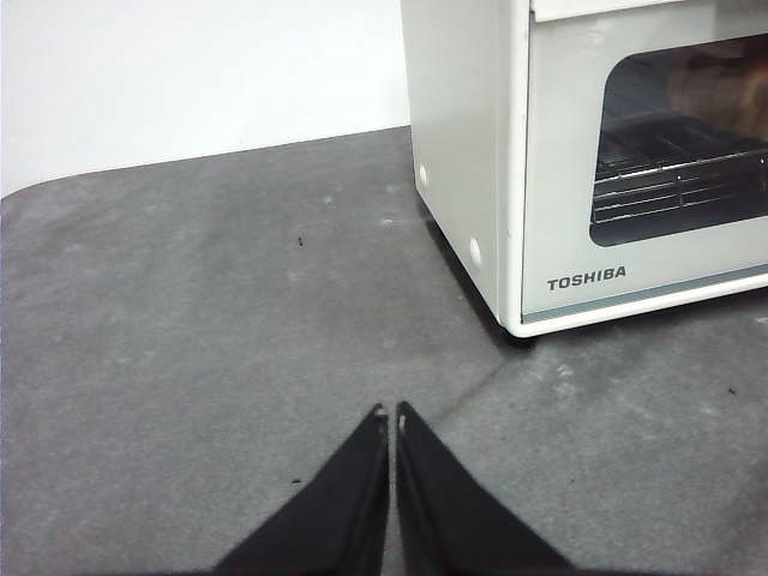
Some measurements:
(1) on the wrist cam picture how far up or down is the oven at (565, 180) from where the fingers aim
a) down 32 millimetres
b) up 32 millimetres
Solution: b
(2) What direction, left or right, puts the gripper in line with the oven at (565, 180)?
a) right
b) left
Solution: a
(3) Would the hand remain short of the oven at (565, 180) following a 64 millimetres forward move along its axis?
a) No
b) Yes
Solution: b
